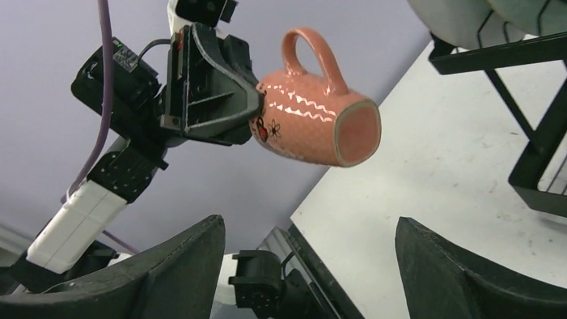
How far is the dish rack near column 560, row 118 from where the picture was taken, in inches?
Maybe 16.2 in.
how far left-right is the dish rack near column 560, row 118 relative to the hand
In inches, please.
Should be 11.5 in right.
